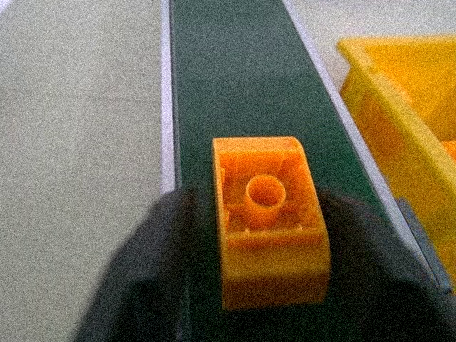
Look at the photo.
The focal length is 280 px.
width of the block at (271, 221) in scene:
33 millimeters
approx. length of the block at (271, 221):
59 millimeters
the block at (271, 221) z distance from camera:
96 millimeters
